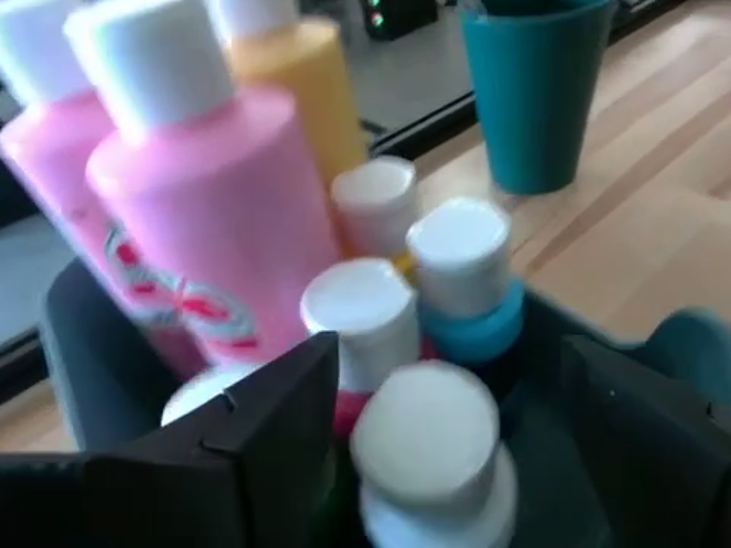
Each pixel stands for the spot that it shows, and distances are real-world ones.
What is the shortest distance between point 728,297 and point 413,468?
200mm

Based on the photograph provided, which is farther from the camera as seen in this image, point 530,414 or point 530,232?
point 530,232

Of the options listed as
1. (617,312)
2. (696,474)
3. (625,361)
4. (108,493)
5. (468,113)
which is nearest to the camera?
(108,493)

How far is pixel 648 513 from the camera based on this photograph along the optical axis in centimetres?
7.0

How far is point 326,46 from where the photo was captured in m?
0.149

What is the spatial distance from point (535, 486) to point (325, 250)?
4.57 inches

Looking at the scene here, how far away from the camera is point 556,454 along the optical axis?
0.177 m

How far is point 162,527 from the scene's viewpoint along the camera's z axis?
1.77 inches

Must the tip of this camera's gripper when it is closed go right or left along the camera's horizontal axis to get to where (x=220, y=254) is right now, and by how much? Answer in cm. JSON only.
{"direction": "left", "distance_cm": 5.0}

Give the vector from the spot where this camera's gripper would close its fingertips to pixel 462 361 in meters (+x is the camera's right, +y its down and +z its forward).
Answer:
(0.008, 0.004, 0.027)

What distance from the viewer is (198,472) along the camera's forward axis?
5.1cm

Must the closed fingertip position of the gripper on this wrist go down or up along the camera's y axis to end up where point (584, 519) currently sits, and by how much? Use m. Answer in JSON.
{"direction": "down", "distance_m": 0.063}

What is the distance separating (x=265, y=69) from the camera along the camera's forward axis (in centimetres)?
14.1

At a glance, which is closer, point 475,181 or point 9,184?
point 475,181

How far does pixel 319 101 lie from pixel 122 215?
69 mm

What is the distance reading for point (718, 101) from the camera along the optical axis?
1.105 ft

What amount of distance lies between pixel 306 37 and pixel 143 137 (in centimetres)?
6.5

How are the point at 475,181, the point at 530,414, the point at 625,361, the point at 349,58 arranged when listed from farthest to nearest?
the point at 349,58, the point at 475,181, the point at 530,414, the point at 625,361

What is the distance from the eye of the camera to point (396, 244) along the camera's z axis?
0.502 ft

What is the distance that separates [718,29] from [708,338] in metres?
0.465

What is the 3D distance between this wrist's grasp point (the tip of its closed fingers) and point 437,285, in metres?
0.024

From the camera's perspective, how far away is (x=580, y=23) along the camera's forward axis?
0.730ft

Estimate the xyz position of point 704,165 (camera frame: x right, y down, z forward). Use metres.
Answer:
(0.210, -0.067, 0.287)

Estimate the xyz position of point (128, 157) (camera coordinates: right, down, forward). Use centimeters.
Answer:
(-4.8, -2.4, 10.5)

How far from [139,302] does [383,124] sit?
232.6 centimetres

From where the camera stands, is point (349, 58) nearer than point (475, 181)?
No

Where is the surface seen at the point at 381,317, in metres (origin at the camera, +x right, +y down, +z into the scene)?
(0.004, 0.009, 0.106)
